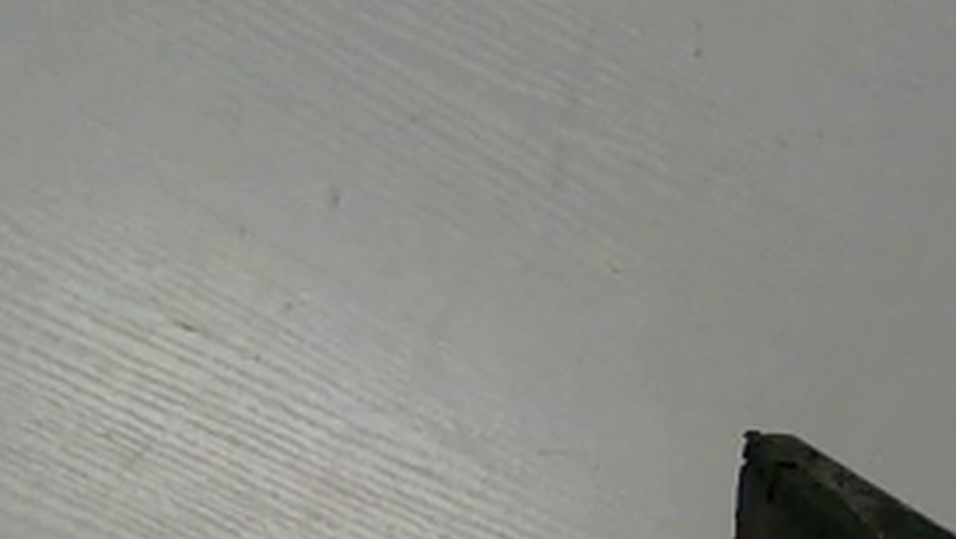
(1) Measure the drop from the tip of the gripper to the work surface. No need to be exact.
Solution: 7 in
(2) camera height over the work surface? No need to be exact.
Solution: 13 in
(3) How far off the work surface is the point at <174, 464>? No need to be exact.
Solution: 0 in
